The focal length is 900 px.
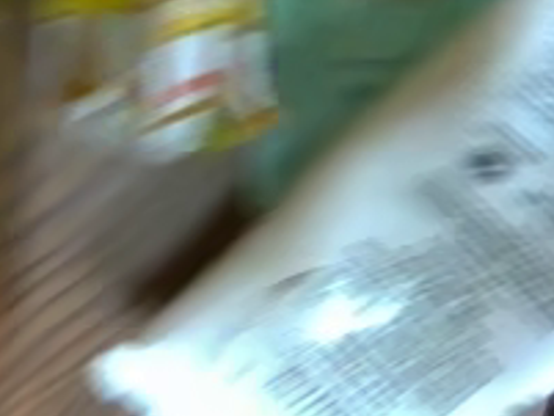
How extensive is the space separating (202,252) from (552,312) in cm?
8.3

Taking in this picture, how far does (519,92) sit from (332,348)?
6.8cm

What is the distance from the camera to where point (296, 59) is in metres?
0.22

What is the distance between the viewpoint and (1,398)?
0.815 ft

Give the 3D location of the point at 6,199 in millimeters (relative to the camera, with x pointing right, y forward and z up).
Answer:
(-70, 226, 2)

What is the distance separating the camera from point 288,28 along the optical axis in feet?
0.70

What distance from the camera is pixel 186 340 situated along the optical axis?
22.2 cm

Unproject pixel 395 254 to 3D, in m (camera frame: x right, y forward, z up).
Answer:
(0.024, 0.205, -0.010)

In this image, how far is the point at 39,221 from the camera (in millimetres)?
229

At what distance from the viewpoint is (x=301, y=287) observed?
0.690 feet

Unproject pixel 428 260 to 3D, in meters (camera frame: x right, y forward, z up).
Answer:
(0.031, 0.204, -0.011)

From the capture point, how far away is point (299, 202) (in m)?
0.21

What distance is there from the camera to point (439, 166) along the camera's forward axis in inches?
7.90

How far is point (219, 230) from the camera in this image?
0.775ft

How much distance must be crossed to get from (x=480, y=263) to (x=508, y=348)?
2.1 cm

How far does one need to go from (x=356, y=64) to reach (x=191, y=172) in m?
0.05
